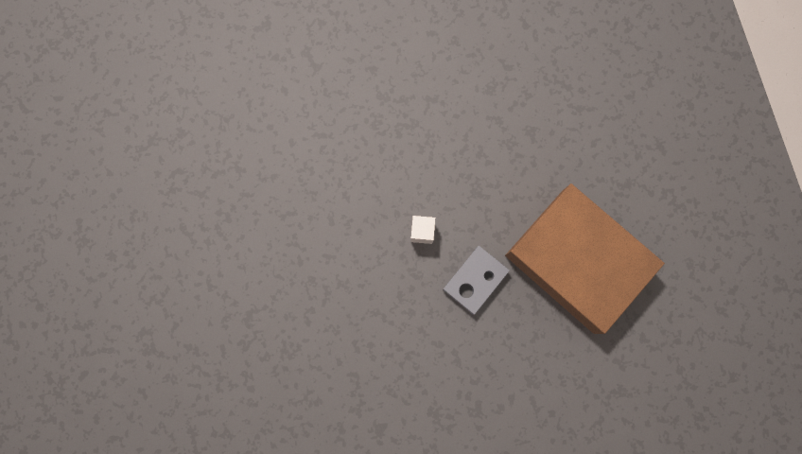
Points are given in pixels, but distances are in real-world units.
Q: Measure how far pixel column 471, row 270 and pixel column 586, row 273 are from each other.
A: Approximately 14 centimetres
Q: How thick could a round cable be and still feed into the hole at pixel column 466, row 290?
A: Approximately 2 centimetres
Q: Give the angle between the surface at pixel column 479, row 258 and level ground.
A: Approximately 0°
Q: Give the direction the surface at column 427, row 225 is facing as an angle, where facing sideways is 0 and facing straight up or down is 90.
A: Approximately 90°
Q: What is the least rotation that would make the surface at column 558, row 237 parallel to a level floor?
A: Approximately 0°
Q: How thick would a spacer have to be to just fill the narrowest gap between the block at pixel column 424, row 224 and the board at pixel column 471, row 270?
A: Approximately 5 centimetres
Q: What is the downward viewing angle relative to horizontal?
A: Approximately 82°
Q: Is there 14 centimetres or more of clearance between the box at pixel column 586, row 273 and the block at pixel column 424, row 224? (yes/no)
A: No
